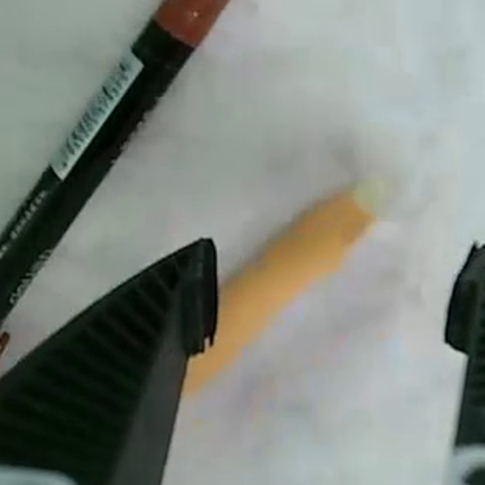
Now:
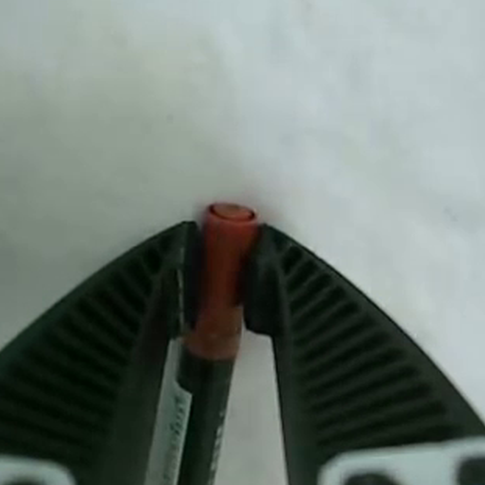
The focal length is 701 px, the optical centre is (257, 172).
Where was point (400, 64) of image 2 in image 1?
out of view
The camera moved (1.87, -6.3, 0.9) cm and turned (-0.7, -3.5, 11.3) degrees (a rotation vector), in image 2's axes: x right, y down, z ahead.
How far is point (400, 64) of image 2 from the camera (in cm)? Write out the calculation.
Match in image 1: out of view, so can't triangulate
Estimated depth ~ 11.1 cm
